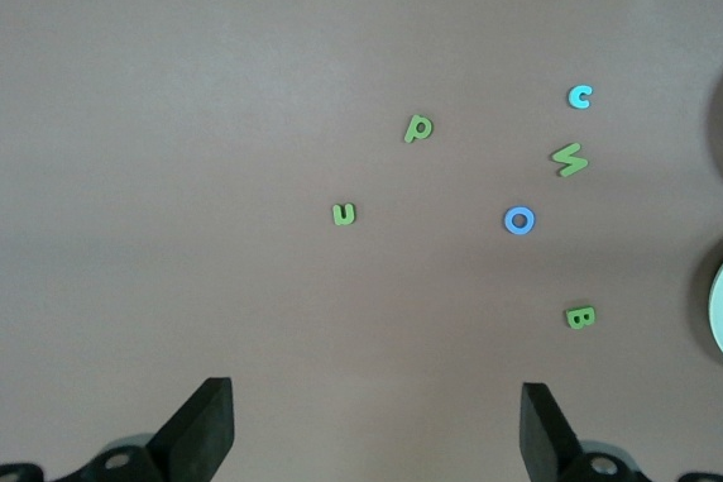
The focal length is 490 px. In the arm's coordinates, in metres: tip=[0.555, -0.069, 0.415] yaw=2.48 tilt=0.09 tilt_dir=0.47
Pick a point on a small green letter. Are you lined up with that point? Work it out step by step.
Small green letter: at (420, 120)
Where the gripper would land: (413, 214)
Error right in the image ≈ 0.011 m
Error up in the image ≈ 0.106 m
Image right, in the arm's axes = (cos(yaw), sin(yaw)) = (cos(2.48), sin(2.48)) = (-0.789, 0.614)
Image up, in the arm's axes = (-sin(yaw), cos(yaw)) = (-0.614, -0.789)
Move = error right * image right + error up * image up = 0.011 * (-0.789, 0.614) + 0.106 * (-0.614, -0.789) = (-0.074, -0.077) m
New position = tip + move = (0.555, -0.069) + (-0.074, -0.077) = (0.481, -0.146) m
Length of the move = sqrt((-0.074)^2 + (-0.077)^2) = 0.107 m
Lined up (within 0.02 m)? 0.107 >= 0.02, so no
